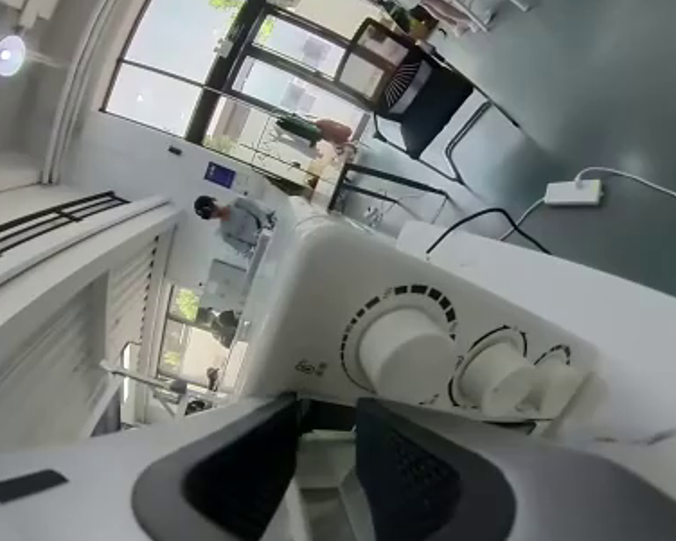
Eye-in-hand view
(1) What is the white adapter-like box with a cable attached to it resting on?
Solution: The white adapter-like box is resting on the grey floor.
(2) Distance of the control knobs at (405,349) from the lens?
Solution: about 0.10 m
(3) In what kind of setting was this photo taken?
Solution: The photo was taken in a bright indoor room with large windows and a grey floor, resembling an office or workshop.
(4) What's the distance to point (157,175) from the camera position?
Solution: about 3.84 m
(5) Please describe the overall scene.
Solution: The dark-tipped jaws of a gripper are positioned in front of a white appliance with round white dials. Behind it is a bright room, which appears tilted in the view, with large windows, a black chair on a grey floor and a person with dark hair in the background. White and black cables can also be seen near the appliance.
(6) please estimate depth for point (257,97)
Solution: about 3.88 m
